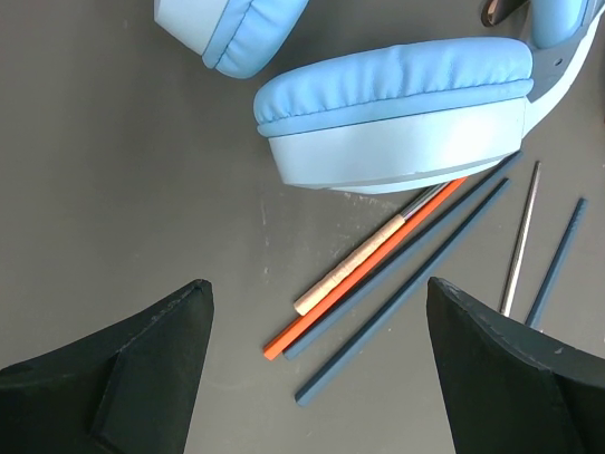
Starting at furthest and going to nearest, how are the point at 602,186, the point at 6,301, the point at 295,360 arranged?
the point at 602,186, the point at 295,360, the point at 6,301

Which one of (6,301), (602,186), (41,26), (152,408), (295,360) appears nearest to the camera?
(152,408)

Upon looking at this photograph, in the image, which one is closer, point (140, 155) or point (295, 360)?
point (140, 155)

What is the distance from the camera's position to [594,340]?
31.5cm

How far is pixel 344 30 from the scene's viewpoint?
224mm

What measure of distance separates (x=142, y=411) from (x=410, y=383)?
0.736 feet

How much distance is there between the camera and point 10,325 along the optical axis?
216mm

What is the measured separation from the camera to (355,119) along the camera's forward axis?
15.0 cm

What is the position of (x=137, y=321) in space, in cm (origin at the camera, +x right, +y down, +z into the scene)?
(-4.0, 2.3, 10.5)

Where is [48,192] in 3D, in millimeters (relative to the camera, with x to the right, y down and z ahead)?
(-120, -16, 207)

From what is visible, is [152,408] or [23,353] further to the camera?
[23,353]

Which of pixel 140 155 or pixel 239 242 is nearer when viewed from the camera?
pixel 140 155

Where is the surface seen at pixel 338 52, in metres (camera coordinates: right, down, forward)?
(0.019, -0.090, 0.226)

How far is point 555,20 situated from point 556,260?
0.504 ft

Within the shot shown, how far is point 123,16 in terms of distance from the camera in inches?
7.84

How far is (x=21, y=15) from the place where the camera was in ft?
0.624

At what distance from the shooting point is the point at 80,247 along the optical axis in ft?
0.708

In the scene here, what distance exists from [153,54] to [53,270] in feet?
0.378

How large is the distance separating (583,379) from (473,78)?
11.0cm

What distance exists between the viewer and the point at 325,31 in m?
0.222

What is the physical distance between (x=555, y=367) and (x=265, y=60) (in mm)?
130

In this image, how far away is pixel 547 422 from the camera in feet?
0.225

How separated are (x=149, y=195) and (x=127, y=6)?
8.7 centimetres
